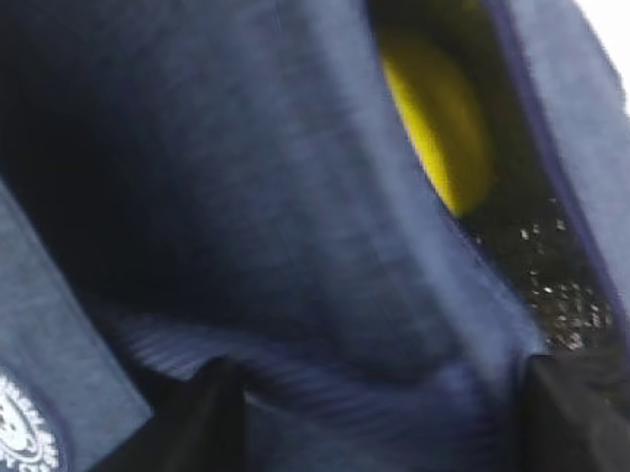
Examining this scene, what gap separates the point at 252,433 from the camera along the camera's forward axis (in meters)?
0.121

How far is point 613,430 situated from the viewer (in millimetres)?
91

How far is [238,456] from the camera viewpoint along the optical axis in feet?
0.372

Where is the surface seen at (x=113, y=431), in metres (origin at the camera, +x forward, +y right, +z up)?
(0.131, -0.035, -0.034)

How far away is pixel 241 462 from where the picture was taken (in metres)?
0.116

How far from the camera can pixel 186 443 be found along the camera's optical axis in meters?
0.091

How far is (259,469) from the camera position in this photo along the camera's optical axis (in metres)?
0.124

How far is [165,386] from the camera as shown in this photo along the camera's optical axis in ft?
0.399

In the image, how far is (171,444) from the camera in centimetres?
9.0

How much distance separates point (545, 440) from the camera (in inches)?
3.99
